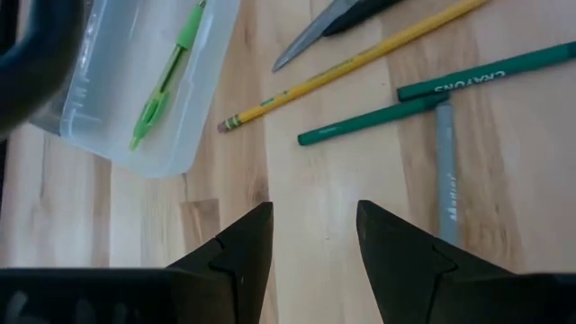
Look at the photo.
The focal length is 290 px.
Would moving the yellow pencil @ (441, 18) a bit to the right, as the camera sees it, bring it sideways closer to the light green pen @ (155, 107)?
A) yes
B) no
B) no
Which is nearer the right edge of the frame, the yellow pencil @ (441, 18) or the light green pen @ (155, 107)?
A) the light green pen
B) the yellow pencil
B) the yellow pencil
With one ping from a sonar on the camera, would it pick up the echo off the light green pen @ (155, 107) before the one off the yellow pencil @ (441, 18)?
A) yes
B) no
B) no
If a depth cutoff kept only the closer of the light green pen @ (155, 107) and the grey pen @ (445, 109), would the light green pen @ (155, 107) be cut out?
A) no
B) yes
B) yes
